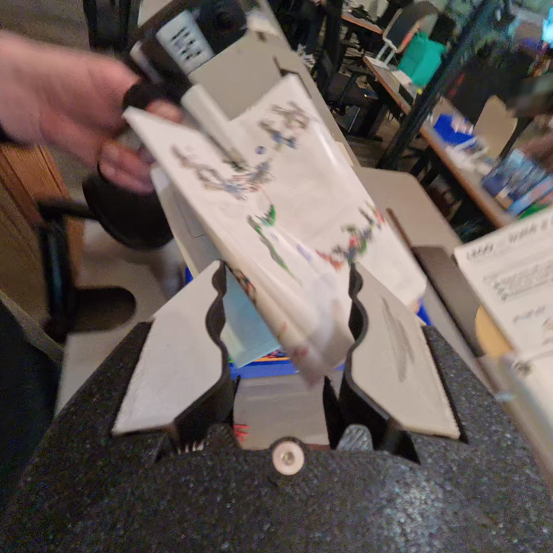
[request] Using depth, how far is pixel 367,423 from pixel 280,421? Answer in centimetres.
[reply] Looks like 27.6cm.
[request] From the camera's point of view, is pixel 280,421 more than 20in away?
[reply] No
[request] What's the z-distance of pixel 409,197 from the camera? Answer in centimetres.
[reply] The depth is 68.9cm.
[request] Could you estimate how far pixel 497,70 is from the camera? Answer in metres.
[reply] The depth is 2.314m.
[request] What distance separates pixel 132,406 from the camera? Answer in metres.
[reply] Around 0.065m.
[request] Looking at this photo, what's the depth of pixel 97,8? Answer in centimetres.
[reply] Close to 161.9cm.
